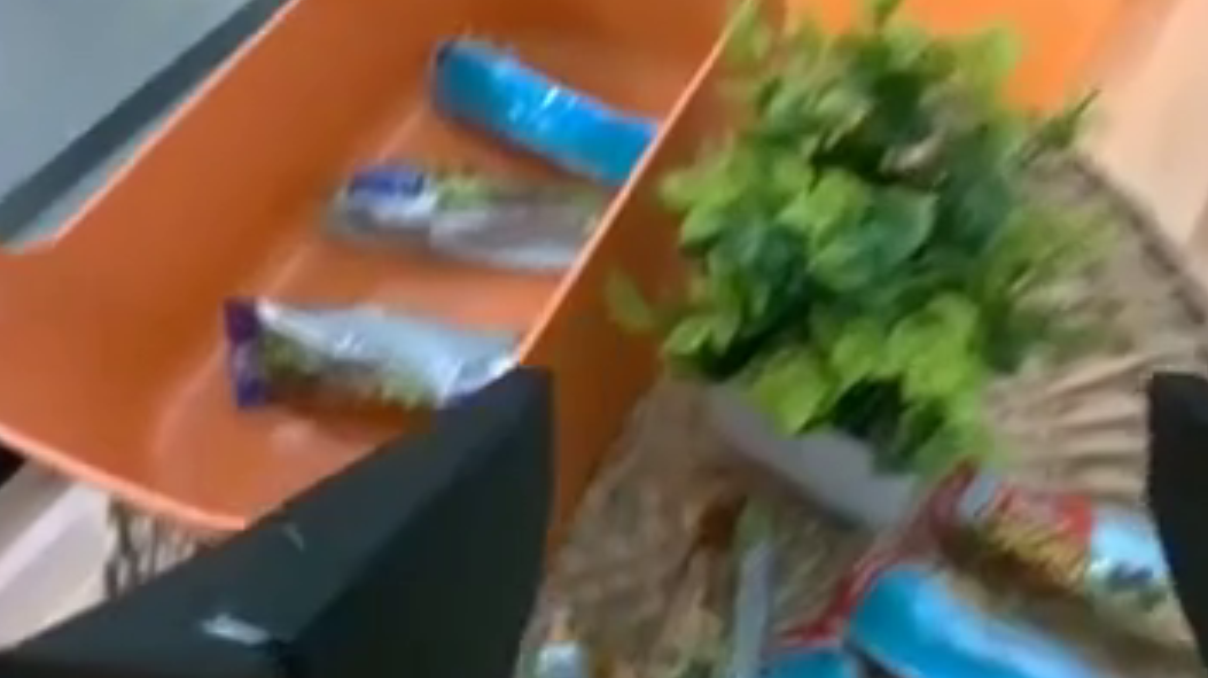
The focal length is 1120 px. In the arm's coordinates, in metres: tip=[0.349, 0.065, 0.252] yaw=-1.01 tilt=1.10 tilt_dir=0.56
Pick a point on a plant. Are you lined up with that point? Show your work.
Plant: pixel (886, 232)
Going straight down, the gripper lands: below the picture
Offset right in the picture ≈ 0.020 m
Offset up in the picture ≈ 0.108 m
Picture right, in the arm's axes = (cos(yaw), sin(yaw)) = (cos(-1.01), sin(-1.01)) = (0.532, -0.847)
Picture up, in the arm's axes = (-sin(yaw), cos(yaw)) = (0.847, 0.532)
Move = offset right · picture right + offset up · picture up = 0.020 · (0.532, -0.847) + 0.108 · (0.847, 0.532) = (0.102, 0.041) m
Goal = tip + move = (0.349, 0.065) + (0.102, 0.041) = (0.451, 0.106) m
Distance to move = √(0.102² + 0.041²) = 0.110 m
Lined up (within 0.02 m)? 0.110 ≥ 0.02, so no
